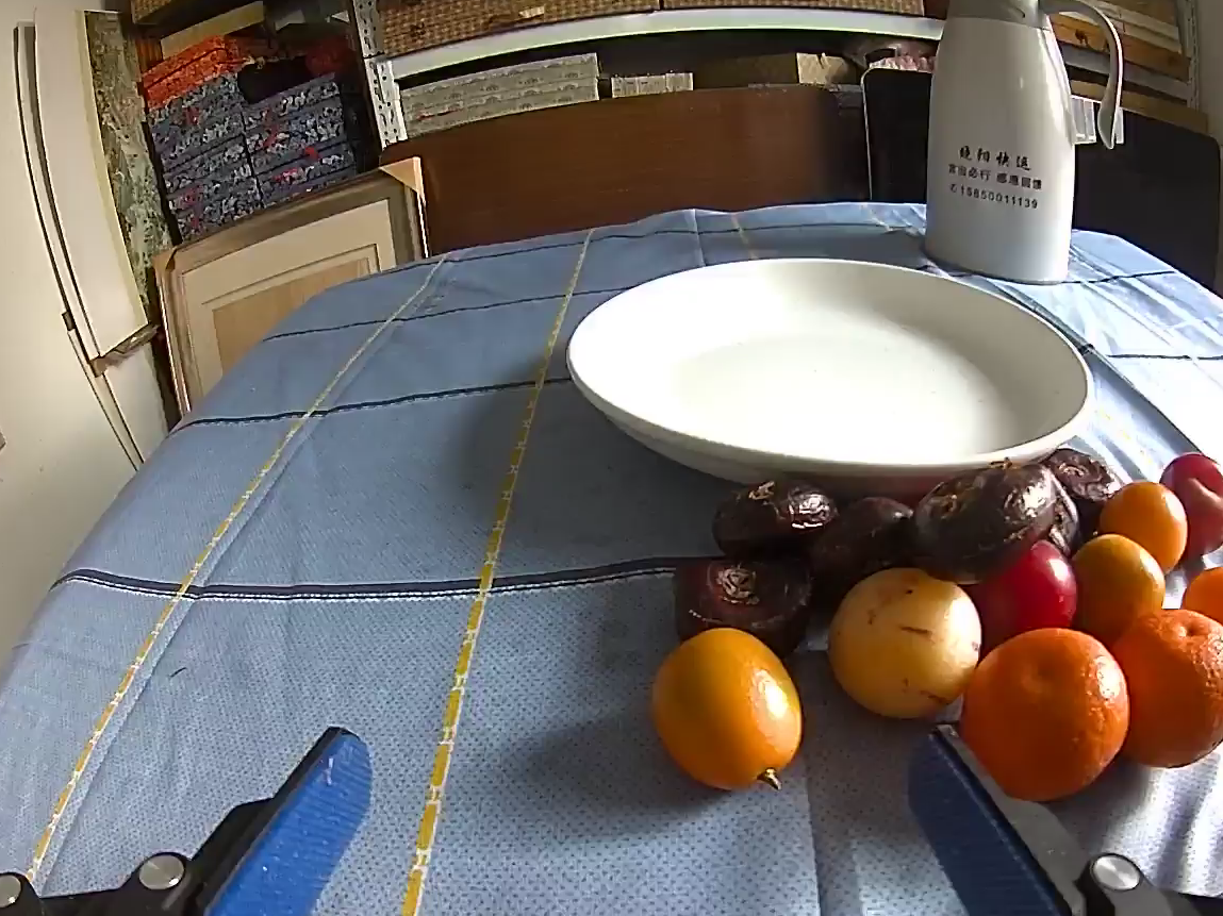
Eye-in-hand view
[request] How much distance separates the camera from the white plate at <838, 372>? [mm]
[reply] 324 mm
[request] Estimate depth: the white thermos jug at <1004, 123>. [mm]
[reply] 379 mm
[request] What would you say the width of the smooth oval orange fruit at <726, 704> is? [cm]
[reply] 3.5 cm
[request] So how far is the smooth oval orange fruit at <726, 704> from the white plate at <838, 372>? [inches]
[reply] 9.2 in
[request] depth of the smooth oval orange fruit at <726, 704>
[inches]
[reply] 5.9 in
